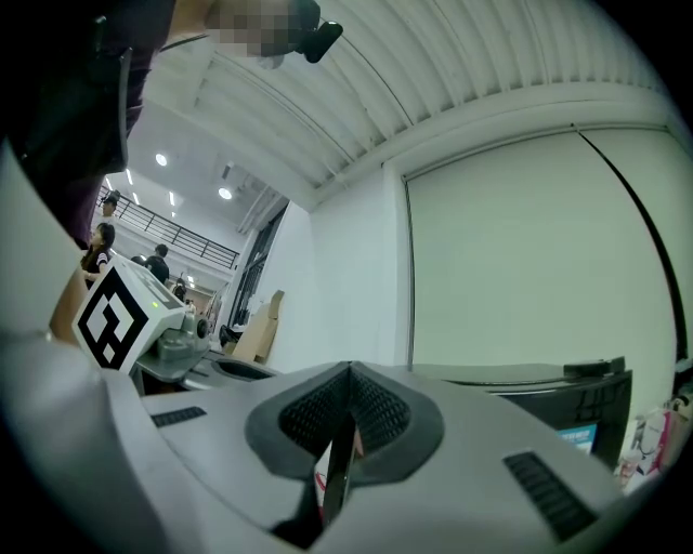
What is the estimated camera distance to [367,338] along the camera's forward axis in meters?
0.873

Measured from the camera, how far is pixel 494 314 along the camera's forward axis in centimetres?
63.3

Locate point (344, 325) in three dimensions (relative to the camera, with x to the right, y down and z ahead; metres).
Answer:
(-0.031, 0.305, 1.023)

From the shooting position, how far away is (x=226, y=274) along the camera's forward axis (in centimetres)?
441.3

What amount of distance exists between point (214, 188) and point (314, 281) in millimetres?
5221

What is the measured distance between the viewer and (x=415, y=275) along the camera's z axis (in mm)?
977

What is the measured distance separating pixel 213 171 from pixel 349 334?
5463mm

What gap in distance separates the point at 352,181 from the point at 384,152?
455mm

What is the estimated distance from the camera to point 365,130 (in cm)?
123.4

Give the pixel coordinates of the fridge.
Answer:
[552, 392]

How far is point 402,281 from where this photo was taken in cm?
88.9

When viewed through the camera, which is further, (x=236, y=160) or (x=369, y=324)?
(x=236, y=160)

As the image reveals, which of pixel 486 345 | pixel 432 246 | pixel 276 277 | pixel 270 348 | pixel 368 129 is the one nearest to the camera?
pixel 486 345

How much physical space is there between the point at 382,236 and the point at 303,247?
1040 millimetres

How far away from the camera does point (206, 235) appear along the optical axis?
4.179 m

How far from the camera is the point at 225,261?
455.7 cm

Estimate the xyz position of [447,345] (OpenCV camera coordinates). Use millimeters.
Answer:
(498, 347, 727)

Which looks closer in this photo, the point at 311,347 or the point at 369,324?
the point at 369,324
